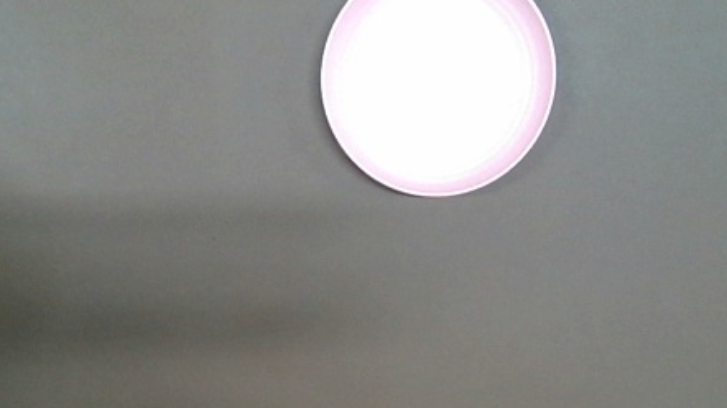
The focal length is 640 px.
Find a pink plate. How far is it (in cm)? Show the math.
Location: (438, 71)
Edge pixels: (321, 74), (555, 74)
Span in pixels = 555 - 321 = 234 px
Actual span ~ 19.8 cm
Depth = focal length * actual span / span in pixels = 640 * 19.8 / 234 = 54.2 cm
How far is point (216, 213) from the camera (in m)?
0.587
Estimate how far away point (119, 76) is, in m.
0.562
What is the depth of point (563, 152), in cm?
56.6
